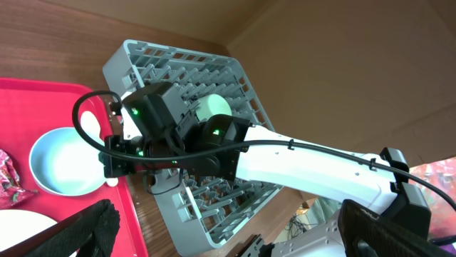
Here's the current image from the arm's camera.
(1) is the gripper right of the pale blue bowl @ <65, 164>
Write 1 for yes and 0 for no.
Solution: 1
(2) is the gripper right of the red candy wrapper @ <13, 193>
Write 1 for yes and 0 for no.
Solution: 1
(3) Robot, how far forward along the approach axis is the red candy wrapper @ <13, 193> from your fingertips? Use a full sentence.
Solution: The gripper's remaining advance to be level with the red candy wrapper @ <13, 193> is 183 mm.
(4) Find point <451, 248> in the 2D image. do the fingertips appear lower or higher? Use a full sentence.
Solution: In the 2D image, the fingertips appear higher than point <451, 248>.
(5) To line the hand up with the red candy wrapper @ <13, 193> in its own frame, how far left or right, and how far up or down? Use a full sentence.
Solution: Move the gripper 309 mm to the left and 156 mm down.
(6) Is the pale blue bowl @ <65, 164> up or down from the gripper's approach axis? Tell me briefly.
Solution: It's down in the gripper's frame.
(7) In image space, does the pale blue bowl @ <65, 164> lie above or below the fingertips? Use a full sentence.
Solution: The pale blue bowl @ <65, 164> appears above the fingertips in the photo.
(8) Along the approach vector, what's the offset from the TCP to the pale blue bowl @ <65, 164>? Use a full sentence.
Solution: The remaining forward travel before the fingers are even with the pale blue bowl @ <65, 164> is 263 mm.
